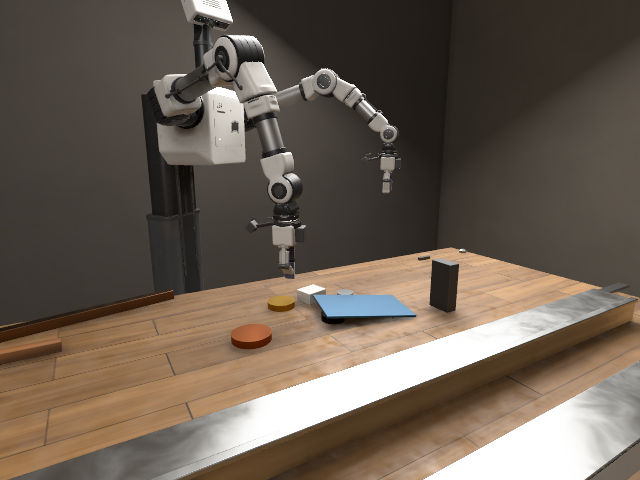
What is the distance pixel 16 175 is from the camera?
2114 mm

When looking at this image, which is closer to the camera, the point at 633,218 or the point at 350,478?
the point at 350,478

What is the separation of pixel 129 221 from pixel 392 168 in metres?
1.71

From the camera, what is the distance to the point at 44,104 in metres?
2.12

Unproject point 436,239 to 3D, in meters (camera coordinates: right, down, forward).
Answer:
(1.109, -0.005, 3.803)

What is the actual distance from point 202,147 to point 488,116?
2648mm

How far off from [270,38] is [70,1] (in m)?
1.13

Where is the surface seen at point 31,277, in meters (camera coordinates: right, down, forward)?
(-1.614, 0.210, 2.234)

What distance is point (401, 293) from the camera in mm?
1095

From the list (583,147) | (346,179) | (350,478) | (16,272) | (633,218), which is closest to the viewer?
(350,478)

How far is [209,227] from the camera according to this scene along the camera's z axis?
8.809 feet

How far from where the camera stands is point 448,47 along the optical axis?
342.5cm

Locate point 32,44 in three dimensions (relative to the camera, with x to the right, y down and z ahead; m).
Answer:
(-1.472, -1.001, 2.044)

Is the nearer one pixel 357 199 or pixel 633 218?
pixel 633 218

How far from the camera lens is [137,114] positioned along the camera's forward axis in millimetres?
2343

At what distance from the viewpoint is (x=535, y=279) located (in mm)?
1208

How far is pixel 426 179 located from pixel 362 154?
748 millimetres

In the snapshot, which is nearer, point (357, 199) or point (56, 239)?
point (56, 239)

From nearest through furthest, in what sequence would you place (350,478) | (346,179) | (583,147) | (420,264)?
1. (350,478)
2. (420,264)
3. (583,147)
4. (346,179)

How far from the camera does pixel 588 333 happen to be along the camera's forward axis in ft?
2.69

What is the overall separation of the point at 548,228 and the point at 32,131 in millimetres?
3288

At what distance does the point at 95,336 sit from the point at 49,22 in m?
2.02

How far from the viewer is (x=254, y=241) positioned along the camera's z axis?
2.87 m
